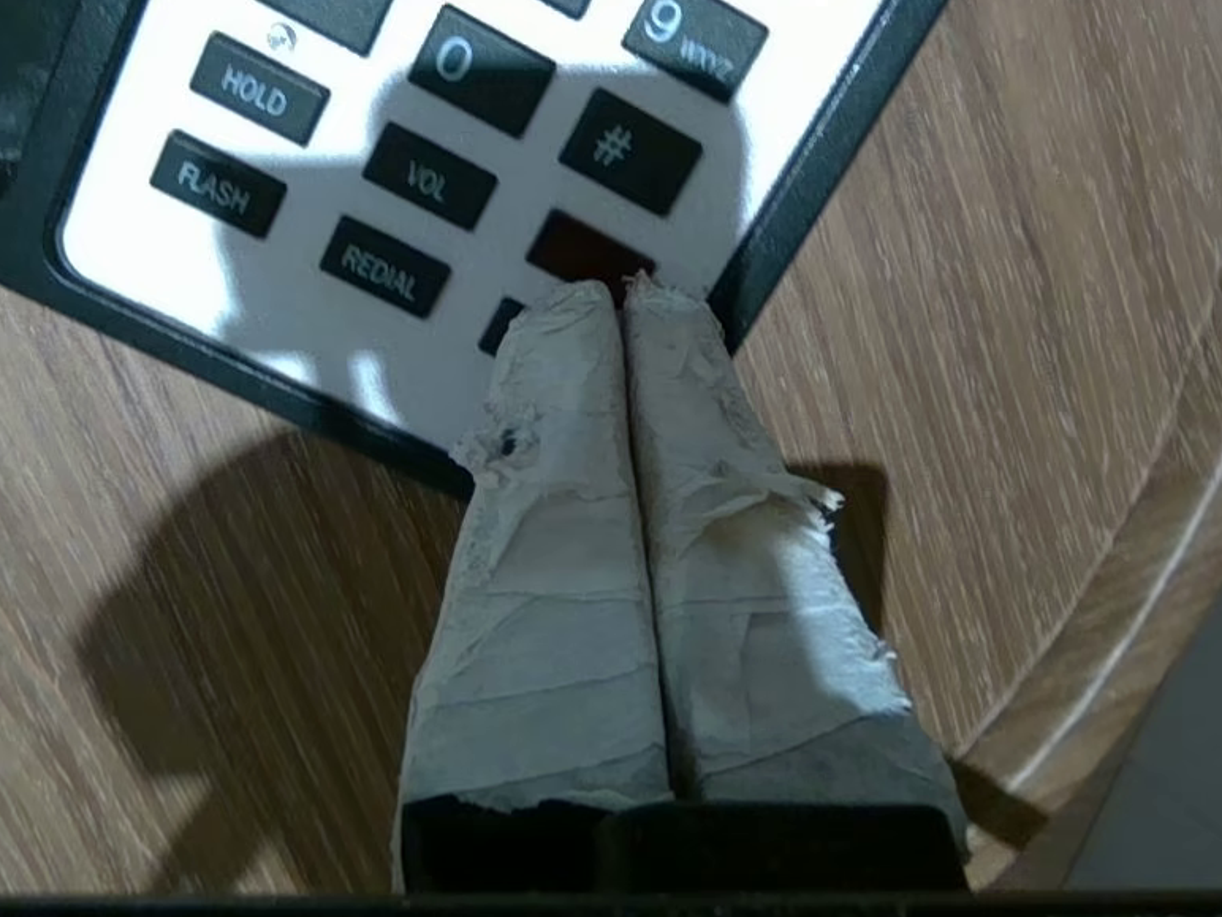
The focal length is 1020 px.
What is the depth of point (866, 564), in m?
0.176
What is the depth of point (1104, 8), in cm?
16.3
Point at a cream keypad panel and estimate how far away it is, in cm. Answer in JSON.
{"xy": [524, 73], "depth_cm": 11.7}
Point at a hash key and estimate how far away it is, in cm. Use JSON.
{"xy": [629, 151], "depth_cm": 11.8}
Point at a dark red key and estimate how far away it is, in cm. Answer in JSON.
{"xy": [589, 251], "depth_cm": 12.3}
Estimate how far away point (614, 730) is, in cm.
7.3
